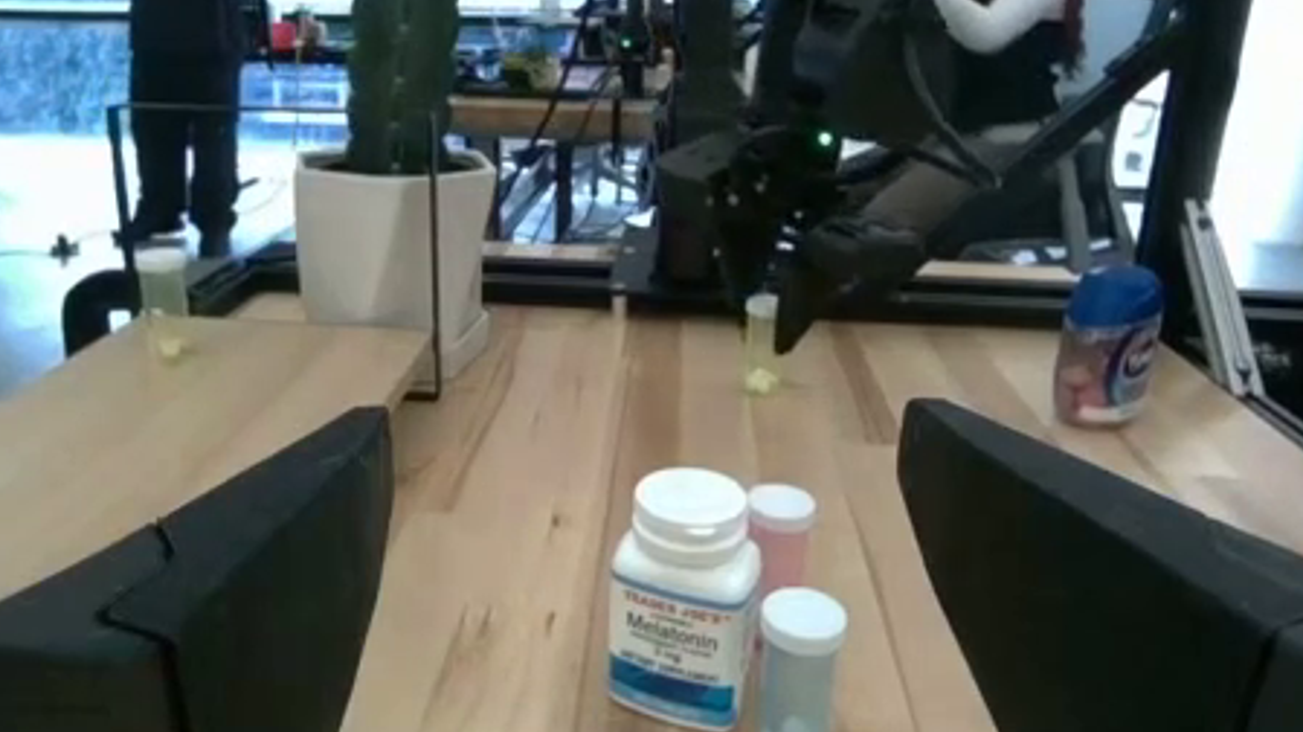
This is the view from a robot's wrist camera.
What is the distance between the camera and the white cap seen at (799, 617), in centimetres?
The white cap seen at (799, 617) appears at a camera distance of 29.7 cm.

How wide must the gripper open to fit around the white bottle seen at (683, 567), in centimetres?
Side to side, the width of the white bottle seen at (683, 567) is about 5.0 cm.

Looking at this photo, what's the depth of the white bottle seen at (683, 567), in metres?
From the viewpoint of this photo, the white bottle seen at (683, 567) is 0.316 m away.

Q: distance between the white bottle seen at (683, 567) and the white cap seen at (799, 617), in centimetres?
Going straight from the white bottle seen at (683, 567) to the white cap seen at (799, 617) covers 4.0 cm.

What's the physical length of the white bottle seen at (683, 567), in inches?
Judging from the image, the white bottle seen at (683, 567) is about 3.5 in long.

